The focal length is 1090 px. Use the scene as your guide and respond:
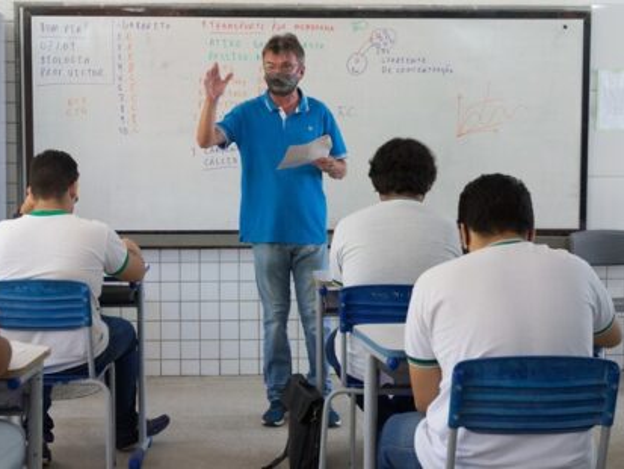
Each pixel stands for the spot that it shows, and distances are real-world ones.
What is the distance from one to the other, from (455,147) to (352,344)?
2.40 m

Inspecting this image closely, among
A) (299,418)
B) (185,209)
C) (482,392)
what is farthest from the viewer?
(185,209)

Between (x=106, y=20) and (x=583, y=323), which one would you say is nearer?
(x=583, y=323)

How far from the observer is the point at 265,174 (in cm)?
483

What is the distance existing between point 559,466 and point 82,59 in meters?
3.93

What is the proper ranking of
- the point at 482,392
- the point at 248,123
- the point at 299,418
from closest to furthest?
the point at 482,392 → the point at 299,418 → the point at 248,123

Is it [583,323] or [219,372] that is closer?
[583,323]

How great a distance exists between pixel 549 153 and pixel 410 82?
862mm

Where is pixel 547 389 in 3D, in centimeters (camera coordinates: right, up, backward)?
(52, -34, -243)

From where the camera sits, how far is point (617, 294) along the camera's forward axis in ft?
20.4

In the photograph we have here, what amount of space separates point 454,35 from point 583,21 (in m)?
0.71

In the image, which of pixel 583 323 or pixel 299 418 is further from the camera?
pixel 299 418

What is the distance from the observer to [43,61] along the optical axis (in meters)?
5.69

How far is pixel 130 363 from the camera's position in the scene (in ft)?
14.5

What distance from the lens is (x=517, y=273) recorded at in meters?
2.47

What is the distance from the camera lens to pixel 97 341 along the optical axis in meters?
3.86

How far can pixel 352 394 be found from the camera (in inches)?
143

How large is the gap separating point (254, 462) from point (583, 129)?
2.78 meters

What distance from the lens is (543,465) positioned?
2.50m

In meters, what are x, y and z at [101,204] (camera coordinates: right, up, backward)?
(-1.13, 0.16, -5.81)

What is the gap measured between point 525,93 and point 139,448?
9.50ft

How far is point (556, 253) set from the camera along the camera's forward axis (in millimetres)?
2551

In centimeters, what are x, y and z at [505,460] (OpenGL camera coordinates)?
(44, -52, -251)
